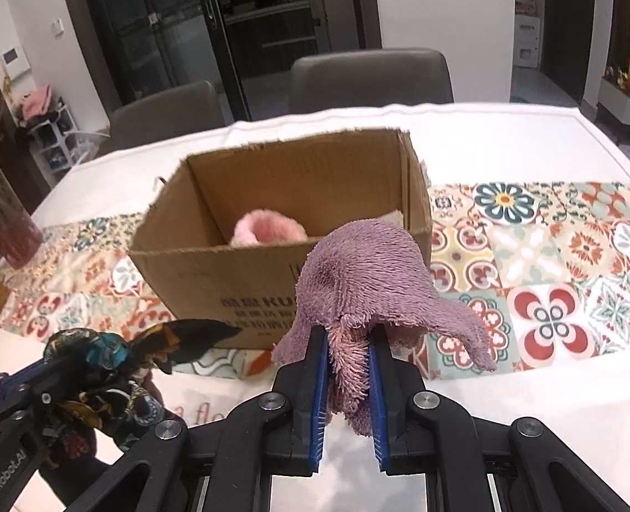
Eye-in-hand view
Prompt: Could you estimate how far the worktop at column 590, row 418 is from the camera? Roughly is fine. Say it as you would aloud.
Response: Twenty-one centimetres.

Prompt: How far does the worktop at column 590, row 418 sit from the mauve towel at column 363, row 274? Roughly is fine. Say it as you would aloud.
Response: Twenty-nine centimetres.

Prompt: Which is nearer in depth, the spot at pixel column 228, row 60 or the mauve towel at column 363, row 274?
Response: The mauve towel at column 363, row 274.

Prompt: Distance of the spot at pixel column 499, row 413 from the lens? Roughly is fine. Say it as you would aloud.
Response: Twenty-five centimetres.

